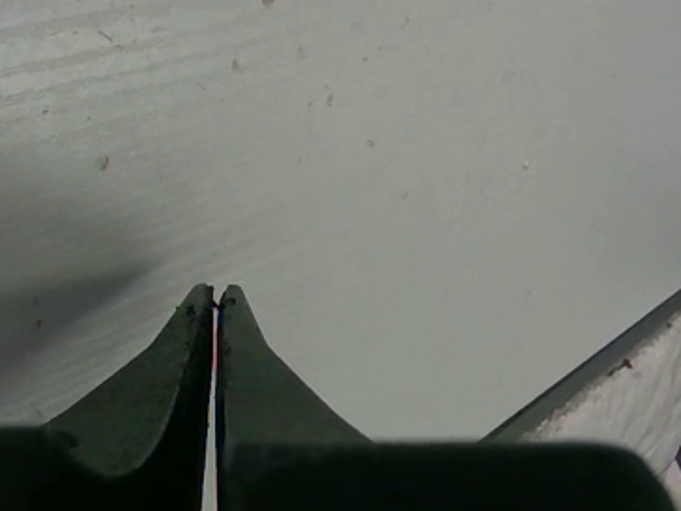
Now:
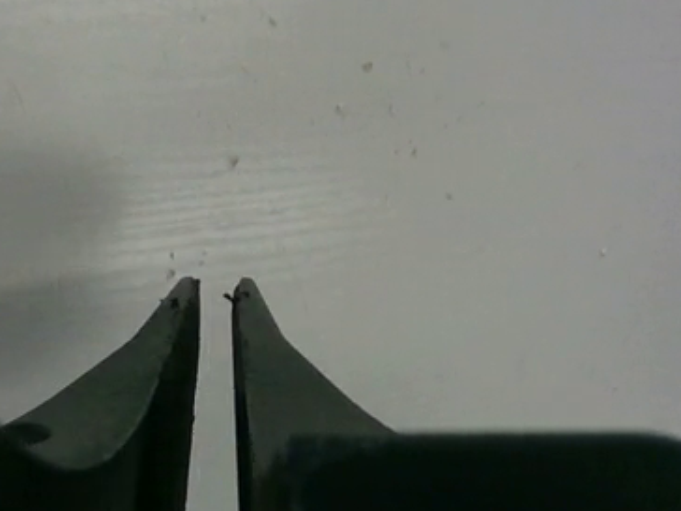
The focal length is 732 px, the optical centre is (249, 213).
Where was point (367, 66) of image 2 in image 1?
[268, 0]
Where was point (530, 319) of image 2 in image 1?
[453, 253]
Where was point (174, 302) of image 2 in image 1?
on the gripper
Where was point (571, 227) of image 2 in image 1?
[496, 146]
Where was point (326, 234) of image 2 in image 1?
[231, 224]
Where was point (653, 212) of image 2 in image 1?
[574, 110]
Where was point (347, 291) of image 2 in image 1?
[260, 280]
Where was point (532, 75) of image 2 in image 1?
out of view
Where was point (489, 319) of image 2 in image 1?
[413, 265]
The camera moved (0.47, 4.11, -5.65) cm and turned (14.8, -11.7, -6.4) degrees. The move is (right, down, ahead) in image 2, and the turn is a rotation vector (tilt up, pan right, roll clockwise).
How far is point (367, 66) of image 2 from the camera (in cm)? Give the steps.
Same point in image 1: (268, 0)
Lens distortion: small
Corrected for the turn = (268, 0) rotated by (-14.8, 11.7, 6.4) degrees = (430, 204)
Disparity in y = 204 − 66 = 138 px
Pixels from centre = 204 − 213 = -9 px
Depth = (focal length × move down − pixels from centre × move ahead) / disparity = (732 × 4.11 − (-9) × (-5.65)) / 138 = (3008.52 − 50.85) / 138 = 2957.67 / 138 = 21.4 cm
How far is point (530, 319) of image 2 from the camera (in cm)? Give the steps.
Same point in image 1: (453, 253)
Lens distortion: small
Corrected for the turn = (453, 253) rotated by (-14.8, 11.7, 6.4) degrees = (626, 498)
Disparity in y = 498 − 319 = 179 px
Pixels from centre = 498 − 213 = 285 px
Depth = (focal length × move down − pixels from centre × move ahead) / disparity = (732 × 4.11 − 285 × (-5.65)) / 179 = (3008.52 − (-1610.25)) / 179 = 4618.77 / 179 = 25.8 cm
